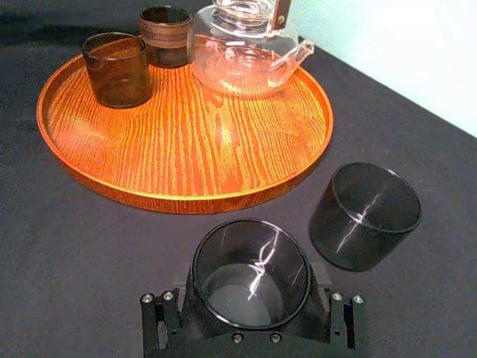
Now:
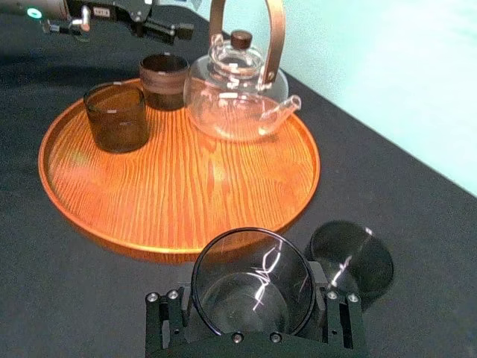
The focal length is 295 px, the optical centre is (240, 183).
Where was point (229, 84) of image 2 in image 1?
[236, 32]
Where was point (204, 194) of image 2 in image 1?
[213, 146]
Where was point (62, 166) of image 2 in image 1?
[63, 120]
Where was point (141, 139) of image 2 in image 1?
[144, 95]
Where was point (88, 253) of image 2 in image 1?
[94, 204]
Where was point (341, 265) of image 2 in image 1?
[360, 214]
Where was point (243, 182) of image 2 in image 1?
[253, 135]
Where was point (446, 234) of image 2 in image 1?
[466, 185]
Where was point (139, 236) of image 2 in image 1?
[146, 185]
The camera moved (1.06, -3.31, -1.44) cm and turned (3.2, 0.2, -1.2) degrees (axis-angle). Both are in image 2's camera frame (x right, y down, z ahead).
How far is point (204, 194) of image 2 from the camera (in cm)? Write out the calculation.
In image 1: (213, 146)
Lens distortion: small
Without the rotation = (213, 146) rotated by (-3.2, -0.2, 1.2) degrees = (213, 162)
Parallax in y = 162 - 194 = -32 px
Pixels from centre = 162 - 183 = -21 px
Depth = (focal length · move down - pixels from centre · move ahead) / parallax = (295 · (-3.31) - (-21) · (-1.44)) / (-32) = (-976.45 - 30.24) / (-32) = -1006.69 / (-32) = 31.5 cm
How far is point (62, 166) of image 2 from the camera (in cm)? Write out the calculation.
In image 1: (63, 120)
Lens distortion: small
Without the rotation = (63, 120) rotated by (-3.2, -0.2, 1.2) degrees = (65, 133)
Parallax in y = 133 - 166 = -33 px
Pixels from centre = 133 - 183 = -50 px
Depth = (focal length · move down - pixels from centre · move ahead) / parallax = (295 · (-3.31) - (-50) · (-1.44)) / (-33) = (-976.45 - 72) / (-33) = -1048.45 / (-33) = 31.8 cm
